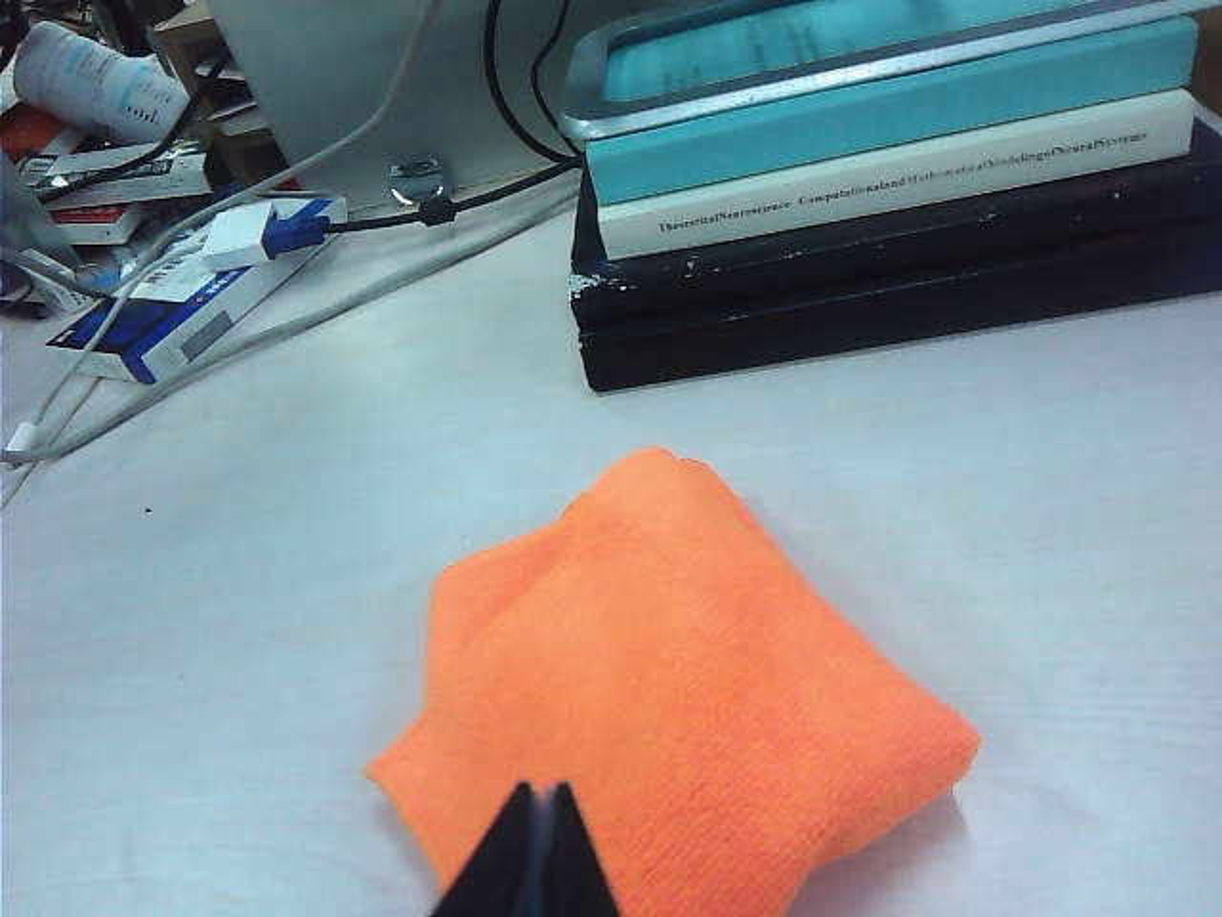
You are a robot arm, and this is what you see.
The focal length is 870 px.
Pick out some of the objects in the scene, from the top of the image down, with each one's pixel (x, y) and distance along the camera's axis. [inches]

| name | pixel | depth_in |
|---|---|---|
| teal book | [1068, 75] | 14.1 |
| white pill bottle | [83, 83] | 27.0 |
| white book | [1152, 127] | 14.1 |
| black cable | [518, 128] | 22.8 |
| blue cable connector | [294, 232] | 22.3 |
| white cable | [144, 264] | 25.1 |
| blue and white box | [174, 316] | 20.9 |
| orange cloth | [720, 734] | 8.6 |

